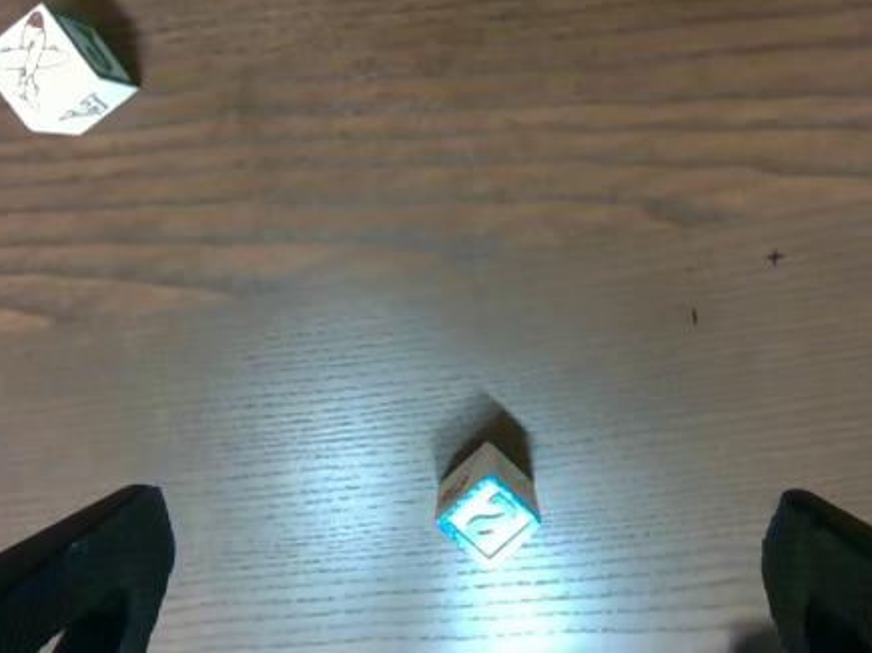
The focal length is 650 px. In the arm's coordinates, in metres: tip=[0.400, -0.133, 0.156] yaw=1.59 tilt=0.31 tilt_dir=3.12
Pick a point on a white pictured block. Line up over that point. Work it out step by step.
White pictured block: pixel (55, 69)
Spot straight below the gripper: (454, 318)
Gap right in the image ~ -0.133 m
Gap up in the image ~ 0.089 m
Image right, in the arm's axes = (cos(yaw), sin(yaw)) = (cos(1.59), sin(1.59)) = (-0.019, 1.000)
Image up, in the arm's axes = (-sin(yaw), cos(yaw)) = (-1.000, -0.019)
Move = gap right * image right + gap up * image up = -0.133 * (-0.019, 1.000) + 0.089 * (-1.000, -0.019) = (-0.086, -0.135) m
Target = tip + move = (0.400, -0.133) + (-0.086, -0.135) = (0.314, -0.268) m
Distance to move = sqrt((-0.086)**2 + (-0.135)**2) = 0.160 m
Already lined up (within 0.02 m)? 0.160 >= 0.02, so no
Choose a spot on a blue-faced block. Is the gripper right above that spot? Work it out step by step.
Blue-faced block: pixel (488, 503)
Spot straight below the gripper: (454, 318)
Gap right in the image ~ 0.013 m
Gap up in the image ~ -0.064 m
Image right, in the arm's axes = (cos(yaw), sin(yaw)) = (cos(1.59), sin(1.59)) = (-0.019, 1.000)
Image up, in the arm's axes = (-sin(yaw), cos(yaw)) = (-1.000, -0.019)
Move = gap right * image right + gap up * image up = 0.013 * (-0.019, 1.000) + (-0.064) * (-1.000, -0.019) = (0.064, 0.014) m
Target = tip + move = (0.400, -0.133) + (0.064, 0.014) = (0.464, -0.119) m
Distance to move = sqrt(0.064**2 + 0.014**2) = 0.066 m
Lined up (within 0.02 m)? 0.066 >= 0.02, so no
